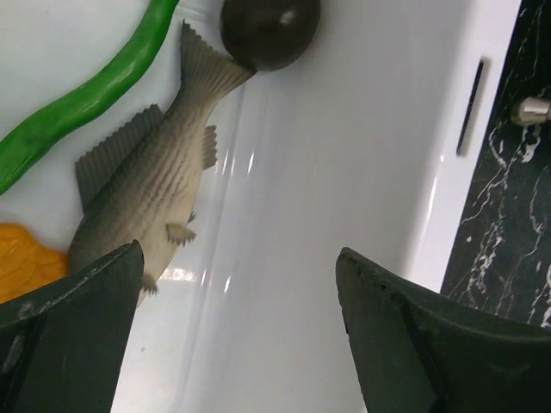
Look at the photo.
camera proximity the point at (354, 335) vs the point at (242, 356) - the point at (354, 335)
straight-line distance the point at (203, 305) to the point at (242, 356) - 46 mm
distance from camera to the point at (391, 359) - 95 mm
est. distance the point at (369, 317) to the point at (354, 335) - 19 mm
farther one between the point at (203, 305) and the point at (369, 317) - the point at (203, 305)
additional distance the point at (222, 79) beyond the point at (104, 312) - 129 mm
